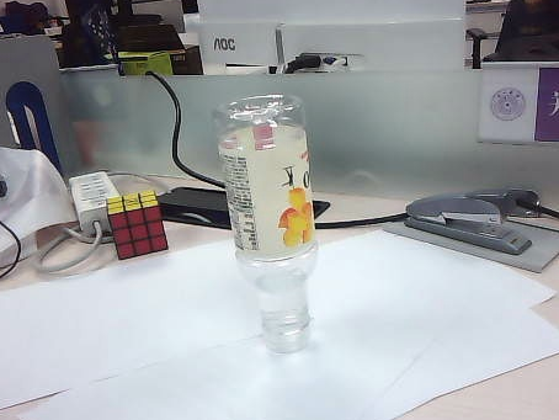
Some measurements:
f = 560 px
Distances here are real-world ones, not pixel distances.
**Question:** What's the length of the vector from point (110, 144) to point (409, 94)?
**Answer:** approximately 53.5 cm

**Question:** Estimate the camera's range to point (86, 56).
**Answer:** approximately 107.9 cm

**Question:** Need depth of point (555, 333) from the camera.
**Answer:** approximately 44.0 cm

